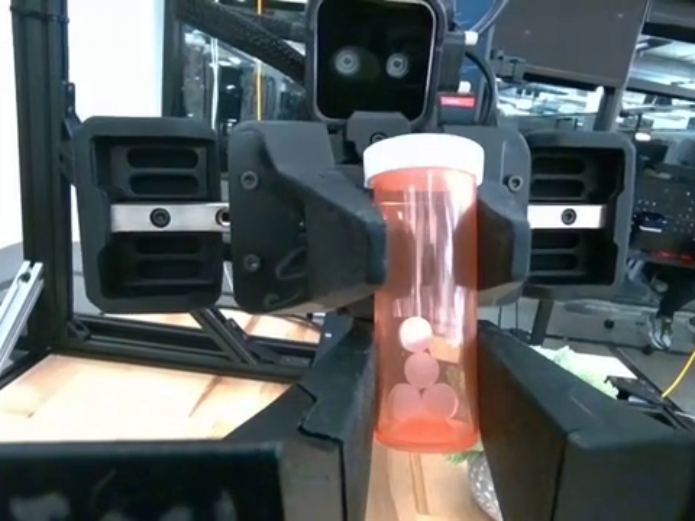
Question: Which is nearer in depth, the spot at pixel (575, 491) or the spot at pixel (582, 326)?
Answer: spot at pixel (575, 491)

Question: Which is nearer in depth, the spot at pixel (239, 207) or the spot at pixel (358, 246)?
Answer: spot at pixel (358, 246)

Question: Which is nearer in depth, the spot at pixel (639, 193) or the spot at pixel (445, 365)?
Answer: spot at pixel (445, 365)

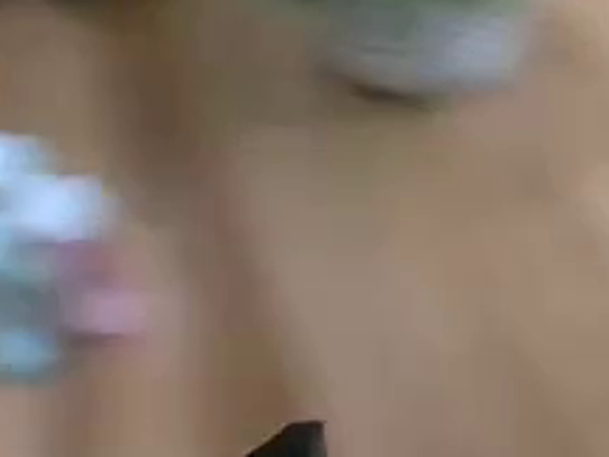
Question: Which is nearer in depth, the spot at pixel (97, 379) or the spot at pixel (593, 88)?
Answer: spot at pixel (97, 379)

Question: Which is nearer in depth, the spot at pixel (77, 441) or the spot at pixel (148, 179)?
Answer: spot at pixel (77, 441)

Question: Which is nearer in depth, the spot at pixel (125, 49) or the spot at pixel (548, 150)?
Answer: spot at pixel (548, 150)

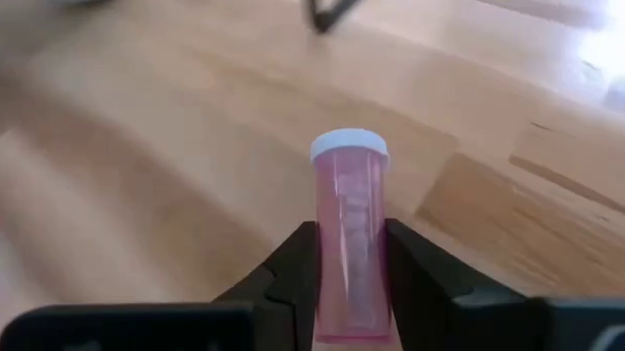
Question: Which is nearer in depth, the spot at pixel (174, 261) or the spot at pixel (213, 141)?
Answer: spot at pixel (174, 261)

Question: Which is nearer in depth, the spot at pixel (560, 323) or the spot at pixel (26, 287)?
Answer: spot at pixel (560, 323)

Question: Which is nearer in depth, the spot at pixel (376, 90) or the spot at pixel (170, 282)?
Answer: spot at pixel (170, 282)

